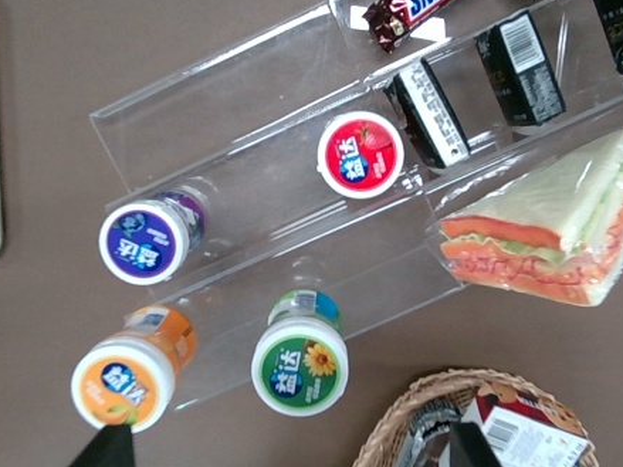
Q: Would a person facing the camera see the wrapped sandwich to the left of the orange-lidded bottle at <124, 385>?
A. no
B. yes
A: B
Q: A tray lid slides in from the camera's right side. Which is hidden first: the red-lidded bottle at <364, 155> or the blue-lidded bottle at <145, 240>?
A. the red-lidded bottle
B. the blue-lidded bottle
A: A
Q: When passing the blue-lidded bottle at <145, 240> over to the red-lidded bottle at <364, 155>, does the object travel leftward in the photo?
A. yes
B. no
A: B
Q: Seen from the wrist camera, if a straight sideways move brings the gripper against the wrapped sandwich, which side of the wrapped sandwich, left or right, gets touched?
A. left
B. right
A: A
